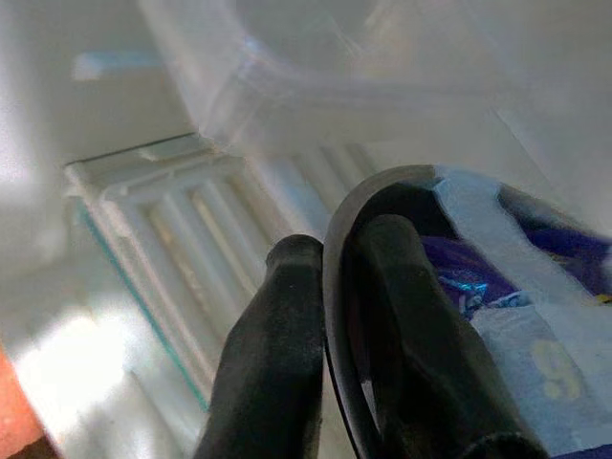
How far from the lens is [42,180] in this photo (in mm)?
236

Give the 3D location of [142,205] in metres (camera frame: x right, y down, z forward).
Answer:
(-0.105, -0.013, 0.250)

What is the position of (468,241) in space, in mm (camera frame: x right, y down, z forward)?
(48, 5, 113)

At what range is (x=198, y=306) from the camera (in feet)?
0.79

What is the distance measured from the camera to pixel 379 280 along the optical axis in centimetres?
7.0

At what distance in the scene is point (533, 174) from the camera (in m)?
0.28

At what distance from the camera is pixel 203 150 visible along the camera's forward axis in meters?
0.29

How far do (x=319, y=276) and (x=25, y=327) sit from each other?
0.43 m

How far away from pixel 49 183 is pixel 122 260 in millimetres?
71

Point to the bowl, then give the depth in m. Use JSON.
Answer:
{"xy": [497, 288], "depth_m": 0.099}

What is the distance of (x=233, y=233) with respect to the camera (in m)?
0.28

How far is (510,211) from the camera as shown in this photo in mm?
132

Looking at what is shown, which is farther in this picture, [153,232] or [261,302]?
[153,232]

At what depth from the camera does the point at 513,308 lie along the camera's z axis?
3.62 inches

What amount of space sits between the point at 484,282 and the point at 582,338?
0.02 metres

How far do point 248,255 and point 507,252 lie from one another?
19.1cm

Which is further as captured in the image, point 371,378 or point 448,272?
point 448,272

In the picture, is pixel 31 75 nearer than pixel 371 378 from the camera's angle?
No
